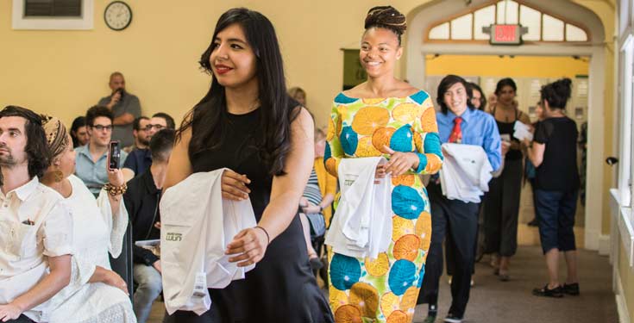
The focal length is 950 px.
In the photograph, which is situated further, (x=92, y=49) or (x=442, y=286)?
(x=92, y=49)

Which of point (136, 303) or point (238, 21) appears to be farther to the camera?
point (136, 303)

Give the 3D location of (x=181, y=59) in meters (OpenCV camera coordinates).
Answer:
(-1.49, -1.12, 10.48)

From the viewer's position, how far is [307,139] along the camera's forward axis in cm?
249

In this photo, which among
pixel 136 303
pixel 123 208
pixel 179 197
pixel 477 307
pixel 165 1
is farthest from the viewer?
pixel 165 1

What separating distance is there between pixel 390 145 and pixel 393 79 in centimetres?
30

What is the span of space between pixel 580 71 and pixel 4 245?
12529 millimetres

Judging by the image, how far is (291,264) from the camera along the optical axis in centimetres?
243

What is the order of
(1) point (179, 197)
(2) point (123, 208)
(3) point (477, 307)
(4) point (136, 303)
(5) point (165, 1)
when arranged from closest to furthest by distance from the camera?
1. (1) point (179, 197)
2. (2) point (123, 208)
3. (4) point (136, 303)
4. (3) point (477, 307)
5. (5) point (165, 1)

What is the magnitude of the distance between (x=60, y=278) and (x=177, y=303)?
0.84m

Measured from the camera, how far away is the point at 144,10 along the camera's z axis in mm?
10477

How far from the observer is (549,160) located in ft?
23.3

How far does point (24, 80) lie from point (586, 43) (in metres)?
6.30

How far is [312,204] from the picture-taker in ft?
21.4

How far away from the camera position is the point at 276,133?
241 cm

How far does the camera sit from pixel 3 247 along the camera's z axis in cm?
307

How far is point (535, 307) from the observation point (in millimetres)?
6746

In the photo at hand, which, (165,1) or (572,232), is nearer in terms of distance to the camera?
(572,232)

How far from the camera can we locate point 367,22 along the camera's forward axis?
13.8 ft

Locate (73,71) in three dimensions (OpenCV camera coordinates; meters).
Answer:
(-2.73, -1.01, 10.70)

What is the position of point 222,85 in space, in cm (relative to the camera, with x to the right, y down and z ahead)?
(-25, -20, 255)

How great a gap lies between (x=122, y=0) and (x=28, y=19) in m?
1.18

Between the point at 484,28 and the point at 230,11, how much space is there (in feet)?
27.4
